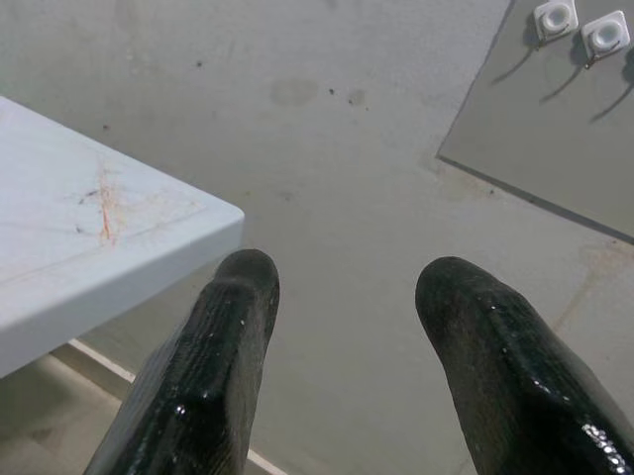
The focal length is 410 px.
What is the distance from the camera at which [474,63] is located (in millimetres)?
533

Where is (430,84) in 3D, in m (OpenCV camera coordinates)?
(0.150, -0.213, 0.561)

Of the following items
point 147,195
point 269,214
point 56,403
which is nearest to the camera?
point 147,195

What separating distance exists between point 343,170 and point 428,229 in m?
0.16

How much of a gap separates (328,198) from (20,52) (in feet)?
2.50

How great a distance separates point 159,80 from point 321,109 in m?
0.32

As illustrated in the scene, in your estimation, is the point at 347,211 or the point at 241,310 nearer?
the point at 241,310

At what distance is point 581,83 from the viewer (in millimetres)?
492

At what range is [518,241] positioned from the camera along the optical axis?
0.58 meters

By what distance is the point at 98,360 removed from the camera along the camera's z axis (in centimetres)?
97.7

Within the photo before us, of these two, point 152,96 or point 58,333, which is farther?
point 152,96

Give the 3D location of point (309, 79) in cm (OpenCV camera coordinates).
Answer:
(-2.0, -24.5, 62.4)

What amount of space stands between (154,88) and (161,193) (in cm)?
39.4

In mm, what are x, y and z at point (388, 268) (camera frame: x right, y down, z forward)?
(109, 51, 662)

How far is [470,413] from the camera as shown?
7.7cm

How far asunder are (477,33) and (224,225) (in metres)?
0.41

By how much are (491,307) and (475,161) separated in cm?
54.0

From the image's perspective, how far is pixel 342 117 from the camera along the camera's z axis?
2.036ft

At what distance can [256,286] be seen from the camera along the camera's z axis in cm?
8.2

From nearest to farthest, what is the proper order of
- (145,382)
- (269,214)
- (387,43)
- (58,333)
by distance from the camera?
(145,382) < (58,333) < (387,43) < (269,214)

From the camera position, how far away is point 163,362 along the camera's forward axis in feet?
0.20

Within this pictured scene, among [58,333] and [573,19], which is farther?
[573,19]

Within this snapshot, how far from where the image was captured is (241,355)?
65 millimetres
